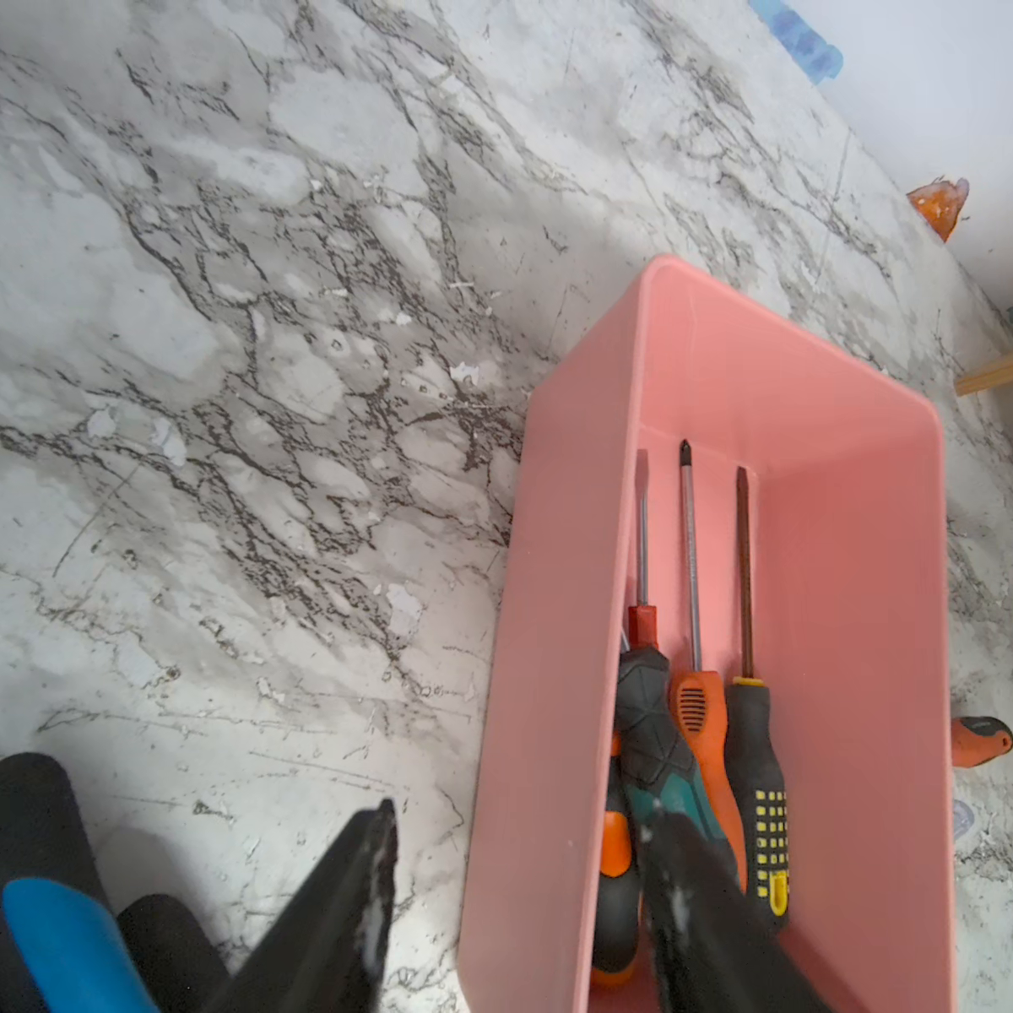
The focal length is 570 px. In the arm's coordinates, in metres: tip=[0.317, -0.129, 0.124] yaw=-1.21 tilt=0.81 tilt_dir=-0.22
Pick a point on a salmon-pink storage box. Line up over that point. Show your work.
Salmon-pink storage box: pixel (692, 367)
Going straight down, the gripper lands at: (354, 734)
Error right in the image ≈ 0.108 m
Error up in the image ≈ 0.122 m
Image right, in the arm's axes = (cos(yaw), sin(yaw)) = (cos(-1.21), sin(-1.21)) = (0.353, -0.936)
Image up, in the arm's axes = (-sin(yaw), cos(yaw)) = (0.936, 0.353)
Move = error right · image right + error up · image up = 0.108 · (0.353, -0.936) + 0.122 · (0.936, 0.353) = (0.152, -0.058) m
Target = tip + move = (0.317, -0.129) + (0.152, -0.058) = (0.469, -0.187) m
Distance to move = √(0.152² + (-0.058)²) = 0.163 m
Lined up before moving (within 0.02 m)? 0.163 ≥ 0.02, so no
